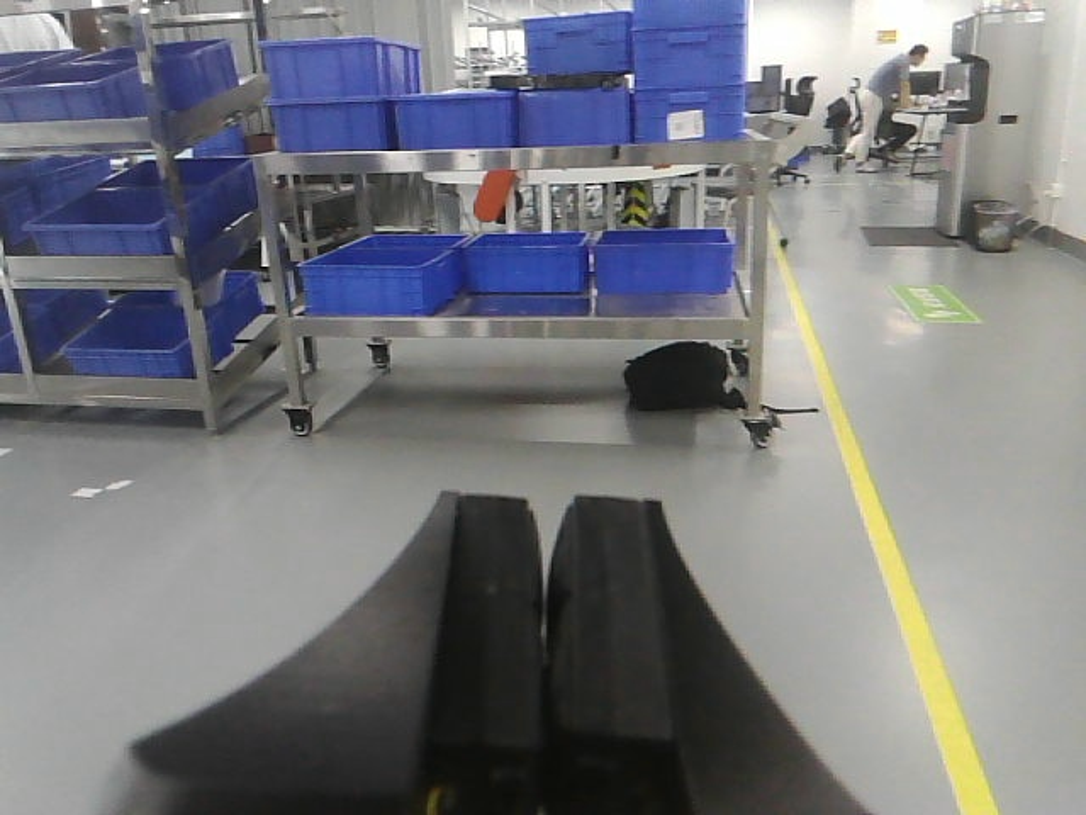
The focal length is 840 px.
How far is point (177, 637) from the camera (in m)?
1.62
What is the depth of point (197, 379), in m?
2.53
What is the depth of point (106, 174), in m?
3.25
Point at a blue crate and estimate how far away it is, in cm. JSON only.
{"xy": [506, 262], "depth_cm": 265.8}
